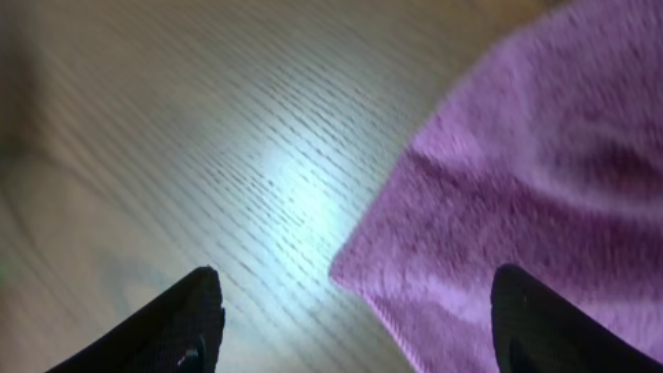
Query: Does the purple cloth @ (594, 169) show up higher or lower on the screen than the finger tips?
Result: higher
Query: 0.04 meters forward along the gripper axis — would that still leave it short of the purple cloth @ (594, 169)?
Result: yes
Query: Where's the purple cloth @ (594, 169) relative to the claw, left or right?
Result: right
